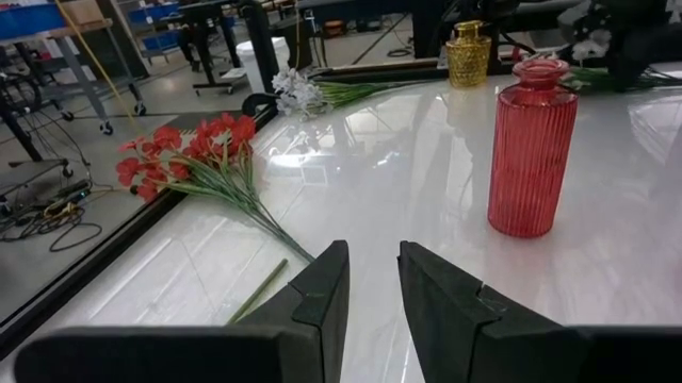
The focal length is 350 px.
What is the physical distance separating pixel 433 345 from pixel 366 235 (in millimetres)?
243

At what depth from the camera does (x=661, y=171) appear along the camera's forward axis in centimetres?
32.9

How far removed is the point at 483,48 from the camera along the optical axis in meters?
0.576

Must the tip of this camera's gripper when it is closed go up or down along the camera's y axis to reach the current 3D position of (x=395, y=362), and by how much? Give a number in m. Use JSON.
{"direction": "down", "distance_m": 0.087}

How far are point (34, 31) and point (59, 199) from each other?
116.3cm

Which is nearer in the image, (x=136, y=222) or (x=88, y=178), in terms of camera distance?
(x=136, y=222)

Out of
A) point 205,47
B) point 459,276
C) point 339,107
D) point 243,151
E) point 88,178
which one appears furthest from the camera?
point 205,47

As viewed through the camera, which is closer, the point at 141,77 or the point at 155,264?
the point at 155,264

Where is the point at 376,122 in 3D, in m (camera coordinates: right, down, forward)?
(0.051, -0.113, 0.541)

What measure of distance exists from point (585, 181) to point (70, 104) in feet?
16.890

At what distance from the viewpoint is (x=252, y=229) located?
1.176 ft

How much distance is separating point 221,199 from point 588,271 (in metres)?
0.369

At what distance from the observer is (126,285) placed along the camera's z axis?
31.5cm

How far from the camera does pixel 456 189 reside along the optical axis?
1.175 ft

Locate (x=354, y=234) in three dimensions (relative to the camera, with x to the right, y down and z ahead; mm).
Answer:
(10, 37, 325)

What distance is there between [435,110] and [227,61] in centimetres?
503.7

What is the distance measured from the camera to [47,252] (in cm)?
196.2

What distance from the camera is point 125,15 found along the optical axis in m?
4.197

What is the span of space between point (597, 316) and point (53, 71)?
4645 mm

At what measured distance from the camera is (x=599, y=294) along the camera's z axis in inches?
9.15

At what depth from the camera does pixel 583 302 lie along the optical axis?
22.9 cm

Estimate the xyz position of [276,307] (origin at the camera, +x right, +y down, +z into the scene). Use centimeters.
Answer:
(-1.3, 2.1, 6.5)

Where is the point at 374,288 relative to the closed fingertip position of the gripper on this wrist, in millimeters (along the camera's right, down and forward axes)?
(13, 54, 158)

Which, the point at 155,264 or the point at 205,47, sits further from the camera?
the point at 205,47

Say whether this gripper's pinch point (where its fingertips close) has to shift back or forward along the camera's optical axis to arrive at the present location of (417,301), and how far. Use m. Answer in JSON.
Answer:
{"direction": "back", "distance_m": 0.022}

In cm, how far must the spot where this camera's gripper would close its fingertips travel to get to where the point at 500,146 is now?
19.5

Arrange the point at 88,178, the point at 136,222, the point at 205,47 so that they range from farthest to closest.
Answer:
1. the point at 205,47
2. the point at 88,178
3. the point at 136,222
